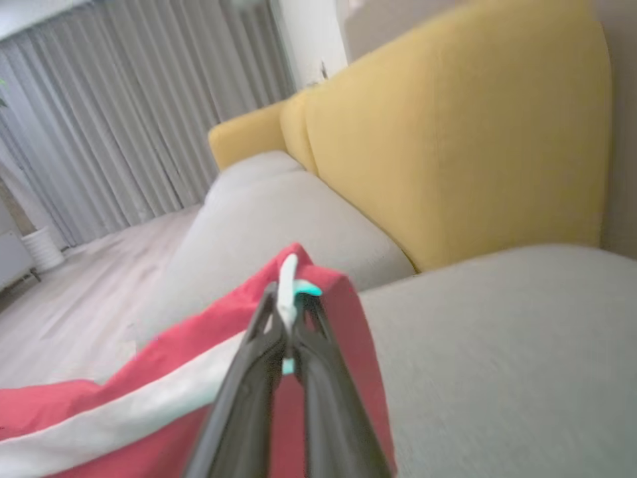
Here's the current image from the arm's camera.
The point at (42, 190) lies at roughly 3.24 metres from the camera.
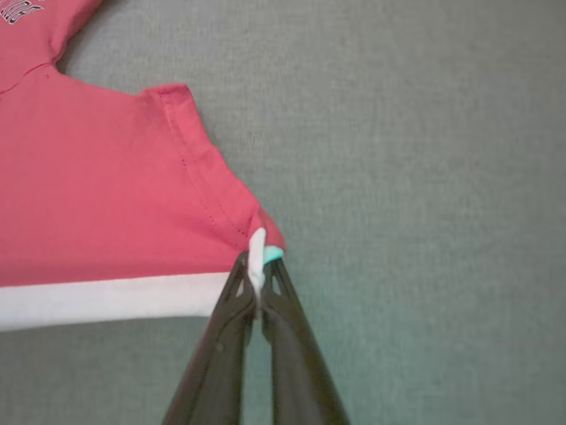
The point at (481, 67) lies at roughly 0.24 metres from the camera.
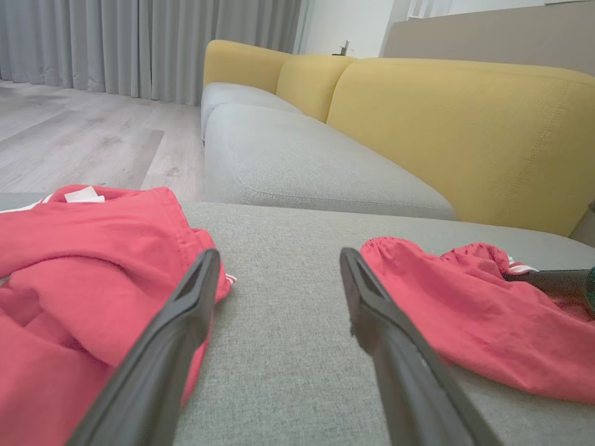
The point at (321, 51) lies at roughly 2.61 metres from the camera.
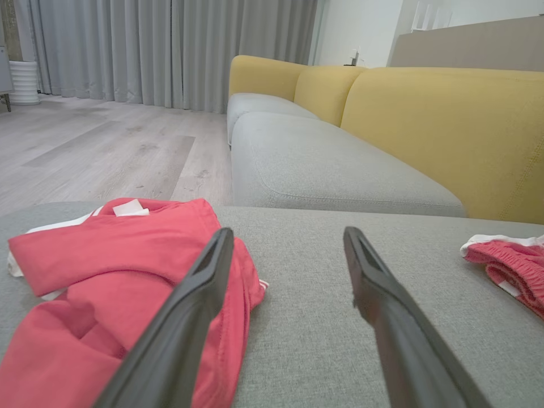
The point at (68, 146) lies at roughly 1.68 metres from the camera.
